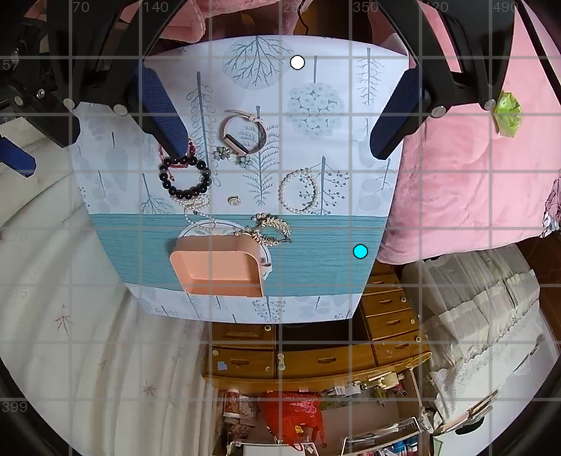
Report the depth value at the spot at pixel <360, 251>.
Looks like 43.4 centimetres.
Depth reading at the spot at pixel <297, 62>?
I'd say 24.8 centimetres.
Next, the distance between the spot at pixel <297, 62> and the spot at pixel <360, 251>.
About 37.5 centimetres.
